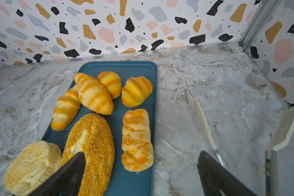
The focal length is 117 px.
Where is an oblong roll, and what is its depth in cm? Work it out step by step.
Position in the image: (137, 140)
Edges: (122, 141), (150, 141)
Apparent span = 150 - 122 = 28 px
Actual span ≈ 5.5 cm
Depth = focal length · actual span / apparent span = 117 · 5.5 / 28 = 23.0 cm
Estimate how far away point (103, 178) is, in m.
0.199
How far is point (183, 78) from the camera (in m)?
0.348
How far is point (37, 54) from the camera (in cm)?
48.4
